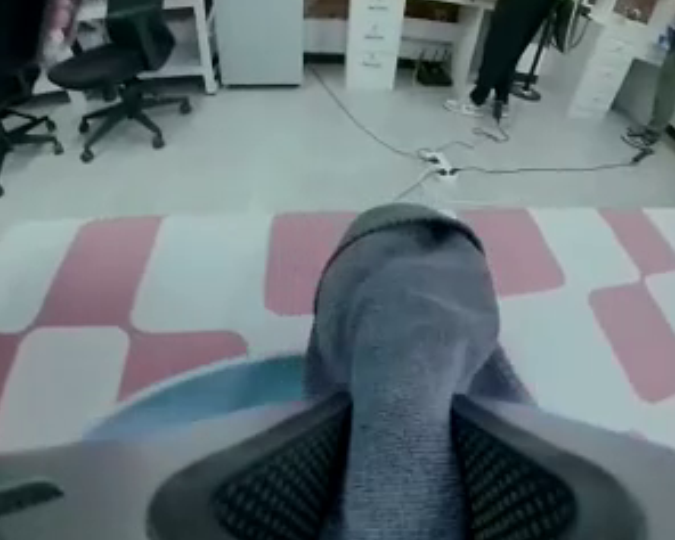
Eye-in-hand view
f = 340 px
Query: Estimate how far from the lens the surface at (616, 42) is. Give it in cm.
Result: Approximately 162.3 cm.
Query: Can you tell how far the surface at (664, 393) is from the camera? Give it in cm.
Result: It's about 14.5 cm away.
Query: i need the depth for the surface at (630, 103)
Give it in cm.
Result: About 224.6 cm from the camera.
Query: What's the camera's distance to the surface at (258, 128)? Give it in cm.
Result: The depth is 180.8 cm.
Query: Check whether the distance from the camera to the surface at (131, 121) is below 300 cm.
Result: yes
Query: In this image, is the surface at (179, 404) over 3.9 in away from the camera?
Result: yes
